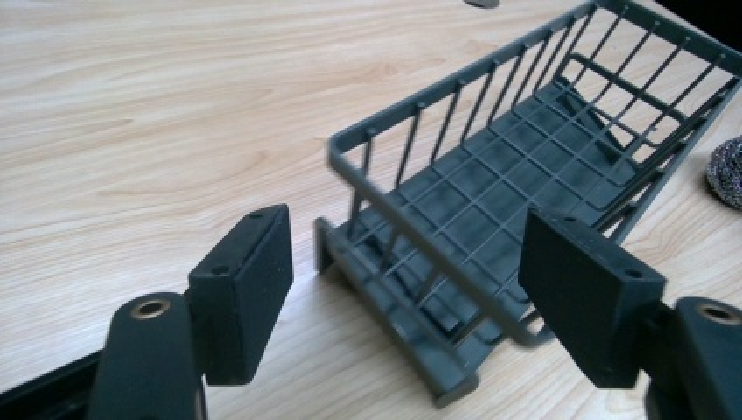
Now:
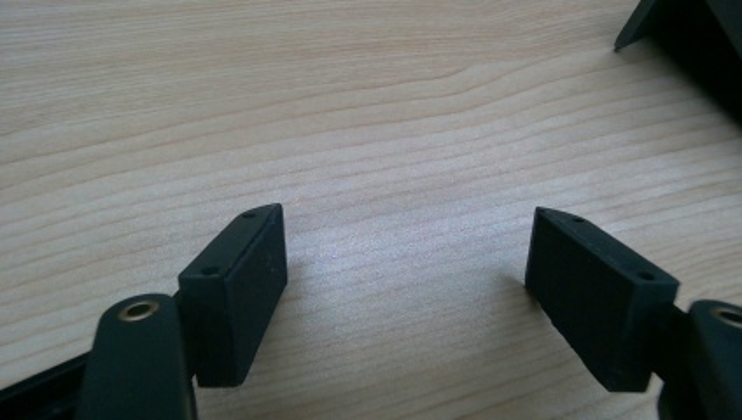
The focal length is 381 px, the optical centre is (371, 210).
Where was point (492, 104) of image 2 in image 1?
hidden
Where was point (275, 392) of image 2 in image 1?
out of view
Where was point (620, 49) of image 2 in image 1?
[327, 268]
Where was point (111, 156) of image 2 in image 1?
out of view
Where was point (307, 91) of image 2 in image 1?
[50, 370]
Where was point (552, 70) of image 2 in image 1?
hidden
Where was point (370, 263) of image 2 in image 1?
out of view
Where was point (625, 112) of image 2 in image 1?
[321, 334]
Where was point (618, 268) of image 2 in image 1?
on the gripper
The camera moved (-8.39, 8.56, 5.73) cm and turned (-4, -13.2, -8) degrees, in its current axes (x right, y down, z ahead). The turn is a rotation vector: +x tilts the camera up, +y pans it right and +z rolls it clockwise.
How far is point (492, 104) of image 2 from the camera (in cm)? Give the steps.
Same point in image 1: hidden, so can't triangulate
Depth by eye ≈ 14.4 cm
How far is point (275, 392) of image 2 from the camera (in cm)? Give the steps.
Same point in image 1: out of view, so can't triangulate
Depth by eye ≈ 9.5 cm
